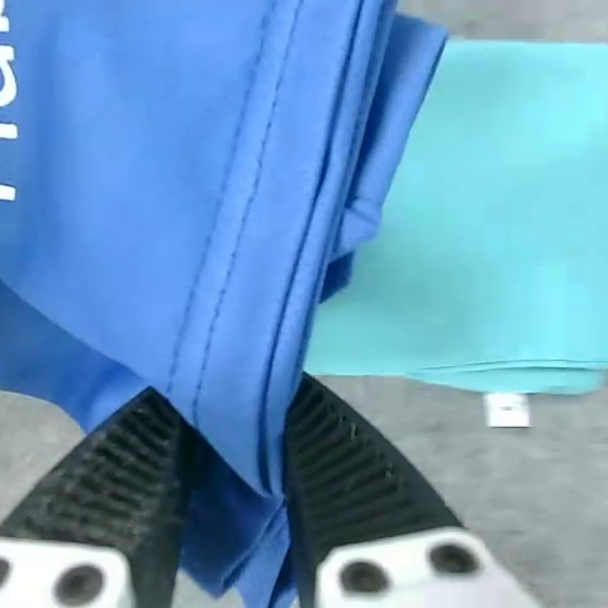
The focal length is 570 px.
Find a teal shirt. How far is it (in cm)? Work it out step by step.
Position in the image: (512, 202)
Edges: (466, 388), (526, 42)
Span in pixels = √((526 - 466)² + (388 - 42)²) = 351 px
Real span ≈ 14.3 cm
Distance = focal length · real span / span in pixels = 570 · 14.3 / 351 = 23.2 cm
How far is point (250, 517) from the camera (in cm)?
12.5
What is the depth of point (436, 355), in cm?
24.4
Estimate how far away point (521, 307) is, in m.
0.241
